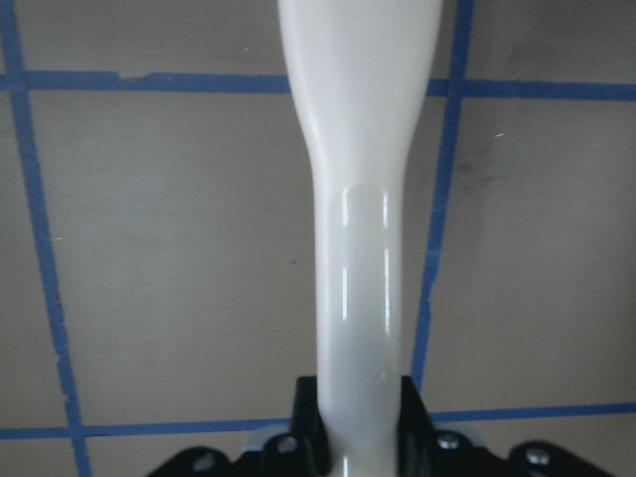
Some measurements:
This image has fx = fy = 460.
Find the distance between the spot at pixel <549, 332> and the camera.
337mm

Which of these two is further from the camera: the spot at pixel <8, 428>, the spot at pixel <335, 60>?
the spot at pixel <8, 428>

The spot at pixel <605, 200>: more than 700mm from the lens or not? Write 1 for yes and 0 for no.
0

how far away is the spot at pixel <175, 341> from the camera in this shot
313mm

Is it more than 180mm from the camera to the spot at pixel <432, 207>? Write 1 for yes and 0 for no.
1

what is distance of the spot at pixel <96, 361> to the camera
313mm

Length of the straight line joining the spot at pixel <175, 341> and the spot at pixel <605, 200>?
304mm

